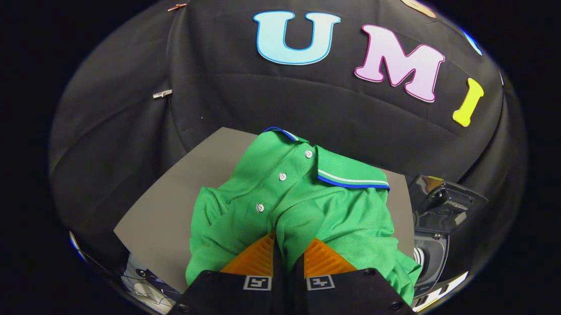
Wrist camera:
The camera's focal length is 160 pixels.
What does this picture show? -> A gripper with orange fingers reaches toward a green collared shirt on a grey surface, with colourful letters on a black cloth behind it.
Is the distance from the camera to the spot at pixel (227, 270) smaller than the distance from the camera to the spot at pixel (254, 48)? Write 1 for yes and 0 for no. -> 1
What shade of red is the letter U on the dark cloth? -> The letter U is light blue, not red.
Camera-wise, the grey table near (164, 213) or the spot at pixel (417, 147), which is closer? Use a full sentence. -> From the camera's viewpoint, the closer of the grey table near (164, 213) and the spot at pixel (417, 147) is the grey table near (164, 213).
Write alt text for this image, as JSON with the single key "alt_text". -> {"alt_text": "Wide-angle view of a gripper at a green polo shirt on a grey surface, with the letters U, M and I on black fabric behind"}
